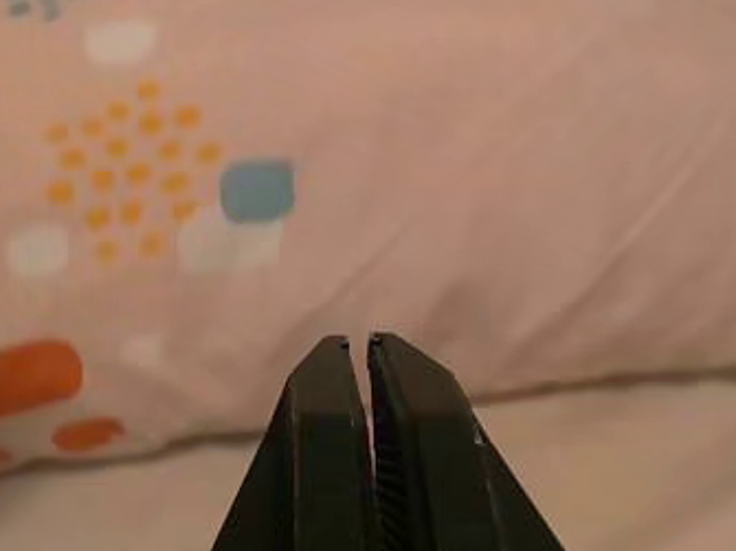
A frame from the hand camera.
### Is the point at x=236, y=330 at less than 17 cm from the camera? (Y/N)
N

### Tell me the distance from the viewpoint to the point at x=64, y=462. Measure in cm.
The point at x=64, y=462 sits 32.8 cm from the camera.

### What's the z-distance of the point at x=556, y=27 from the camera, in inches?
Along the camera's viewing axis, the point at x=556, y=27 is 12.4 in out.

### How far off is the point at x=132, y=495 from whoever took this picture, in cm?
Looking through the camera, the point at x=132, y=495 is about 32.5 cm away.

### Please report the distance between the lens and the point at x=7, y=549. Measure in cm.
The point at x=7, y=549 lies at roughly 30.8 cm from the camera.

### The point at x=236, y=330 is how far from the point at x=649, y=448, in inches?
A straight line from the point at x=649, y=448 to the point at x=236, y=330 would be 6.9 in long.

